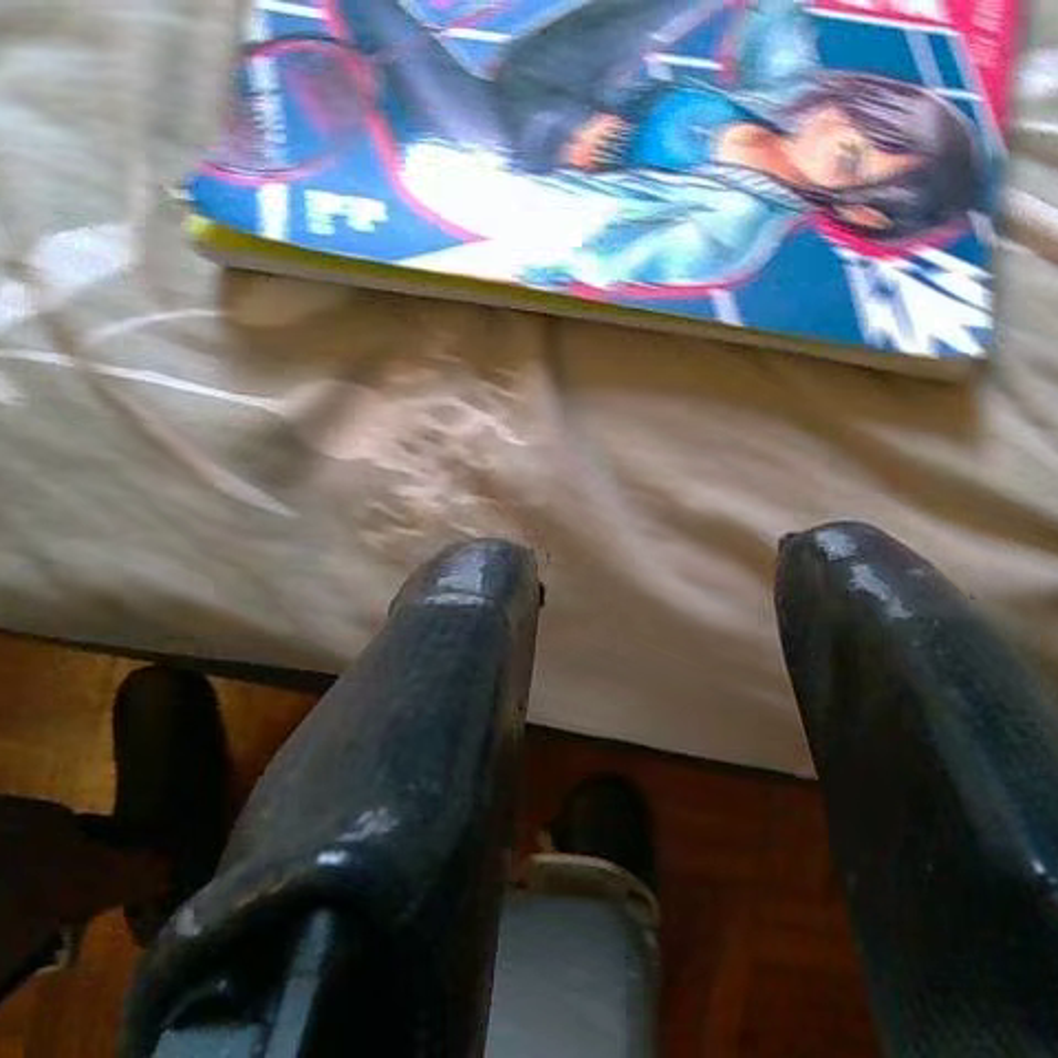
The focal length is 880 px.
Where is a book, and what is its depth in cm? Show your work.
Pixel: (772, 175)
Edge pixels: (223, 130), (997, 189)
Apparent span = √((997 − 223)² + (189 − 130)²) = 776 px
True span ≈ 20.3 cm
Distance from the camera = focal length × true span ÷ apparent span = 880 × 20.3 ÷ 776 = 23.0 cm
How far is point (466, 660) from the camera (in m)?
0.068
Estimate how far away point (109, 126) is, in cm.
23.7
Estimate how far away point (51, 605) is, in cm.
25.3
